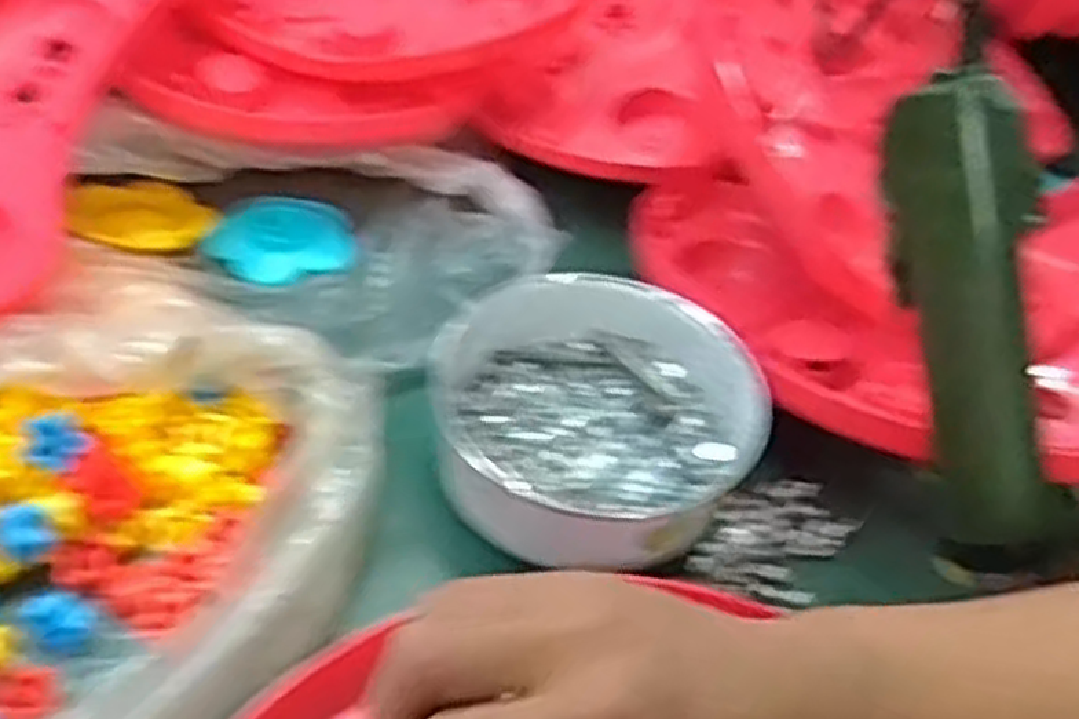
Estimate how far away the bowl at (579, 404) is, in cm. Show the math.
Edges: (432, 417), (772, 417)
Physical size ≈ 16.3 cm
Apparent size = 772 - 432 = 340 px
Focal length ≈ 1060 px
Depth = focal length * physical size / apparent size = 1060 * 16.3 / 340 = 50.8 cm
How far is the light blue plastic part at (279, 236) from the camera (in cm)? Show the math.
Edges: (205, 257), (351, 222)
Physical size ≈ 8.8 cm
Apparent size = sqrt((351 - 205)^2 + (257 - 222)^2) = 150 px
Depth = focal length * physical size / apparent size = 1060 * 8.8 / 150 = 62.2 cm
